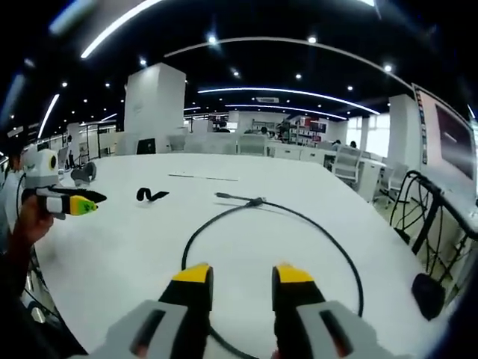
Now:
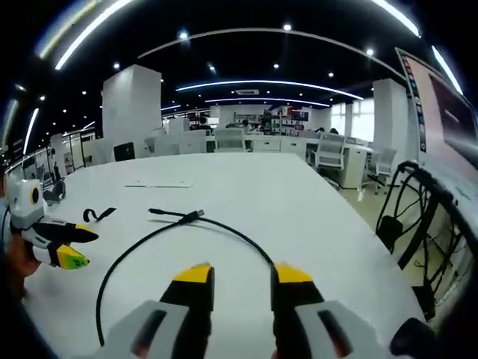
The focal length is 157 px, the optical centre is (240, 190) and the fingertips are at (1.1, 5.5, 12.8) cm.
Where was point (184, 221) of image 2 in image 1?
[251, 204]
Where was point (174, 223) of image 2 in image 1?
[241, 206]
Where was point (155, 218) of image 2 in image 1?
[221, 201]
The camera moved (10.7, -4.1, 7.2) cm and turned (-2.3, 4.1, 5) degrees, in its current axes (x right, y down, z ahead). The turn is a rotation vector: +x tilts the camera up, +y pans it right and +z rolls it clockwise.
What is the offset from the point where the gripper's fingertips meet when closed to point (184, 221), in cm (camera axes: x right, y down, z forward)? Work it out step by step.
Same point in image 1: (251, 204)
Lens distortion: small
Corrected for the turn = (251, 204) rotated by (2.3, -4.1, -5) degrees = (241, 197)
Shift in x = 241 − 184 = 57 px
Pixels from centre = 241 − 240 = 1 px
Depth = (focal length × move right − pixels from centre × move ahead) ÷ shift = (157 × 10.7 − 1 × 7.2) ÷ 57 = (1679.9 − 7.2) ÷ 57 = 1672.7 ÷ 57 = 29.3 cm
Right of the camera ≈ -11.1 cm
Down from the camera ≈ 6.1 cm
From the fingertips = (right, down, depth) − fingertips = (-11.1, 6.1, 29.3) − (1.1, 5.5, 12.8) = (-12.2, 0.6, 16.5) cm
Between the fingers? no
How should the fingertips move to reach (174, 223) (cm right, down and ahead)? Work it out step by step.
Same point in image 1: (241, 206)
Lens distortion: too large to triangulate
Estimated depth ≈ 27.8 cm
Right of the camera ≈ -12.8 cm
Down from the camera ≈ 6.3 cm
From the fingertips = (right, down, depth) − fingertips = (-12.8, 6.3, 27.8) − (1.1, 5.5, 12.8) = (-13.9, 0.8, 15.0) cm
Between the fingers? no
